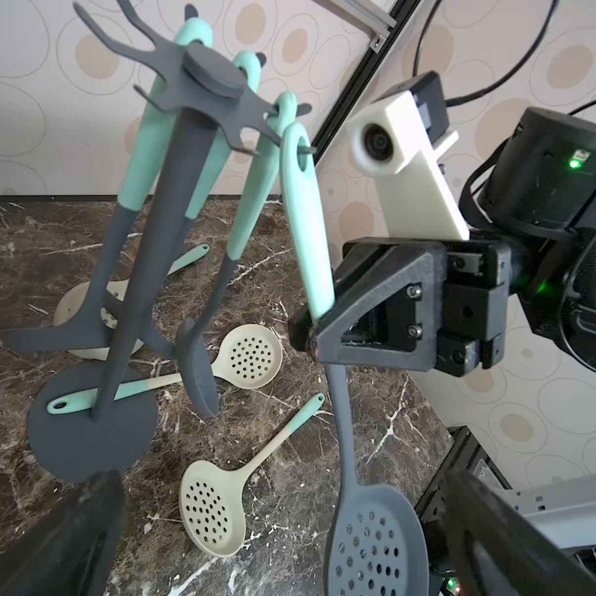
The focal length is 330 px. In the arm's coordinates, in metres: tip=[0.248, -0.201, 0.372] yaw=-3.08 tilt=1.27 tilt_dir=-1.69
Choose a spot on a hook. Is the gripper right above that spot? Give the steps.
Hook: pixel (307, 149)
Where the gripper would land: (103, 588)
Error right in the image: about -0.009 m, after correcting for the viewing angle (in raw pixels, the point is right of the landing spot)
Error up in the image: about 0.114 m
Image right, in the arm's axes = (cos(yaw), sin(yaw)) = (cos(-3.08), sin(-3.08)) = (-0.998, -0.062)
Image up, in the arm's axes = (-sin(yaw), cos(yaw)) = (0.062, -0.998)
Move = error right * image right + error up * image up = -0.009 * (-0.998, -0.062) + 0.114 * (0.062, -0.998) = (0.016, -0.113) m
New position = tip + move = (0.248, -0.201) + (0.016, -0.113) = (0.264, -0.314) m
Distance to move = sqrt(0.016^2 + (-0.113)^2) = 0.114 m
Lined up (within 0.02 m)? 0.114 >= 0.02, so no
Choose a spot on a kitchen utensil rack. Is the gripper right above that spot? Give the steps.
Kitchen utensil rack: pixel (214, 70)
Where the gripper would land: (103, 588)
Error right in the image: about -0.054 m, after correcting for the viewing angle (in raw pixels, the point is right of the landing spot)
Error up in the image: about 0.148 m
Image right, in the arm's axes = (cos(yaw), sin(yaw)) = (cos(-3.08), sin(-3.08)) = (-0.998, -0.062)
Image up, in the arm's axes = (-sin(yaw), cos(yaw)) = (0.062, -0.998)
Move = error right * image right + error up * image up = -0.054 * (-0.998, -0.062) + 0.148 * (0.062, -0.998) = (0.063, -0.144) m
New position = tip + move = (0.248, -0.201) + (0.063, -0.144) = (0.311, -0.345) m
Distance to move = sqrt(0.063^2 + (-0.144)^2) = 0.157 m
Lined up (within 0.02 m)? 0.157 >= 0.02, so no
